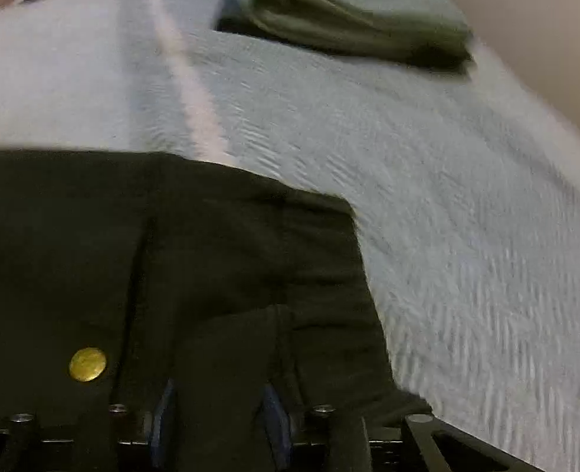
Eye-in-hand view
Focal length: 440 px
**Question:** Compute the depth of the brass button at (87, 365) in camera coordinates. Report lengths in inches.
**Answer:** 4.6 inches

**Question:** Let me know how far beyond the grey-blue cover at (458, 202) the folded green garment at (351, 18) sits along the viewing direction. Report lengths in inches.
**Answer:** 6.0 inches

**Question:** dist point (357, 205) to point (5, 311)? Report lengths in inches.
**Answer:** 6.7 inches

**Question:** how far is it the grey-blue cover at (458, 202) to the folded green garment at (351, 18)
Report lengths in inches.
**Answer:** 10.0 inches

